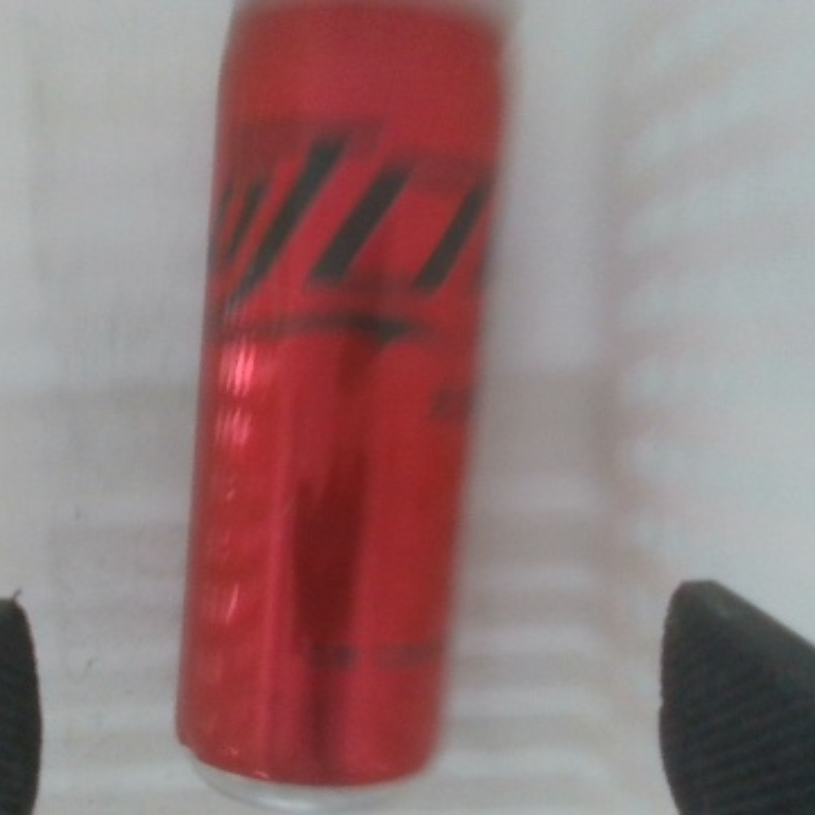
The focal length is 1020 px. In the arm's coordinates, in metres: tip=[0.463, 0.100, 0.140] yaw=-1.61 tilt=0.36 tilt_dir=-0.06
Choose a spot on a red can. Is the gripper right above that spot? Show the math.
Red can: pixel (336, 431)
Spot straight below the gripper: (341, 564)
Error right in the picture ≈ 0.000 m
Error up in the picture ≈ 0.024 m
Picture right, in the arm's axes = (cos(yaw), sin(yaw)) = (cos(-1.61), sin(-1.61)) = (-0.039, -0.999)
Picture up, in the arm's axes = (-sin(yaw), cos(yaw)) = (0.999, -0.039)
Move = error right × picture right + error up × picture up = 0.000 × (-0.039, -0.999) + 0.024 × (0.999, -0.039) = (0.024, -0.001) m
Target = tip + move = (0.463, 0.100) + (0.024, -0.001) = (0.487, 0.099) m
Length of the move = √(0.024² + (-0.001)²) = 0.024 m
Lined up (within 0.02 m)? 0.024 ≥ 0.02, so no
